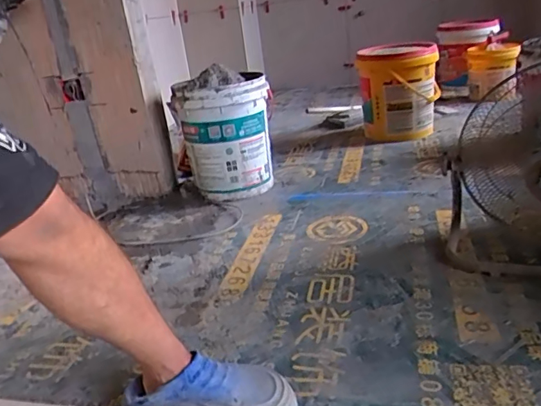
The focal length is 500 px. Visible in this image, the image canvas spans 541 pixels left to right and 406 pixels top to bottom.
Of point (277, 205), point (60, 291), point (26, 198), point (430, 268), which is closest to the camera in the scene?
point (26, 198)

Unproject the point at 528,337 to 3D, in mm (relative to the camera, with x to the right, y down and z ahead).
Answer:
(425, 222, 816)

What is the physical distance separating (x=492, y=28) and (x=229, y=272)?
1717mm

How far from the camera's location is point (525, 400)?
28.08 inches

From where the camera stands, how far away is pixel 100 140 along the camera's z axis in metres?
1.64

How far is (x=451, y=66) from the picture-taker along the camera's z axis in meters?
2.23

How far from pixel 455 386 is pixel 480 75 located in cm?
150.2

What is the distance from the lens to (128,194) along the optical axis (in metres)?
1.74

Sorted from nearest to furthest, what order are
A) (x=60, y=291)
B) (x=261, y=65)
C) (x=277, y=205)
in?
(x=60, y=291)
(x=277, y=205)
(x=261, y=65)

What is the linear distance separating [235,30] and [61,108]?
1410 millimetres

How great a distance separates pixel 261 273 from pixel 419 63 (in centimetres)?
103.7

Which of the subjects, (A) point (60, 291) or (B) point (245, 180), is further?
(B) point (245, 180)

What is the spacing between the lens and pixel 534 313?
921mm

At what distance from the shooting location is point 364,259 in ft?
3.68

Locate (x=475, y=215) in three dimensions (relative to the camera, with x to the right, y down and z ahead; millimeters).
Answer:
(523, 32, 1262)

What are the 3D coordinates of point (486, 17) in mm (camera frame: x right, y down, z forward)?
(976, -839, 2242)

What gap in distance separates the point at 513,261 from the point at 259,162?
2.541ft

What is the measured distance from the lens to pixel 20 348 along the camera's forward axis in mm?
981

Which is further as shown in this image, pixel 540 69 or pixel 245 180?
pixel 245 180

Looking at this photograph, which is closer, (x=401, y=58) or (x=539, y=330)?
(x=539, y=330)

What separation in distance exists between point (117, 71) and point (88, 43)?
12.2cm

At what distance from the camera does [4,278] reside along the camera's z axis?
1267 millimetres

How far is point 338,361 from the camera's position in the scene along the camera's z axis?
0.83 m
